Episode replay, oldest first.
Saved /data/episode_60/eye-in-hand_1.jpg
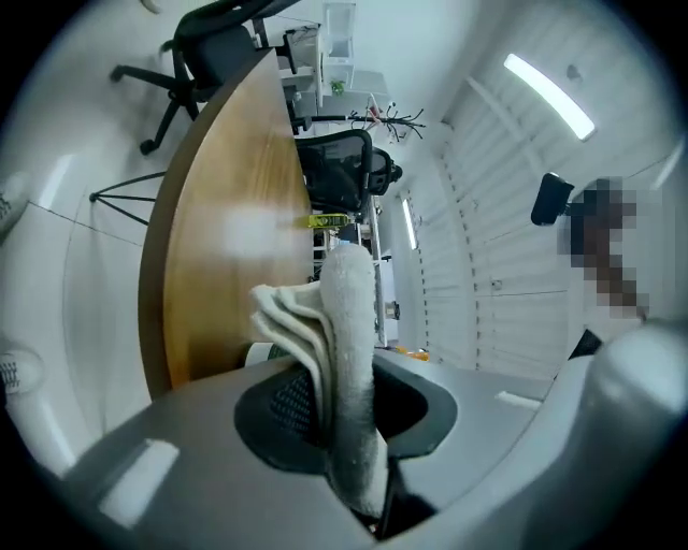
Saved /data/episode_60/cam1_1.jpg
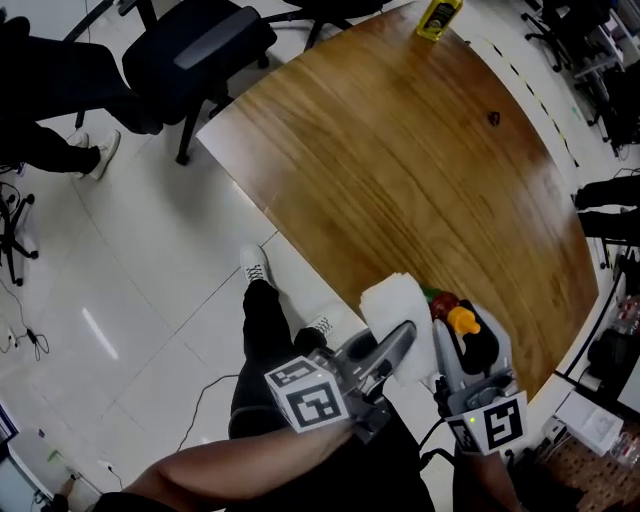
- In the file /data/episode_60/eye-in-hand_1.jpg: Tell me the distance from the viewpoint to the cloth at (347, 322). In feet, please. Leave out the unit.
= 0.3
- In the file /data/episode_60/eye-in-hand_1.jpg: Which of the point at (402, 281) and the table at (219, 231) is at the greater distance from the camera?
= point at (402, 281)
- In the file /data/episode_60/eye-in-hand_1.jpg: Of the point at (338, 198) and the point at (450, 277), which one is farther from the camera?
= point at (450, 277)
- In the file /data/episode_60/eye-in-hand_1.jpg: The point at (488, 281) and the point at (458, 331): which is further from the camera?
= point at (458, 331)
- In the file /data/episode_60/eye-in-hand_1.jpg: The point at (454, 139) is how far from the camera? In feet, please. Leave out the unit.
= 6.7
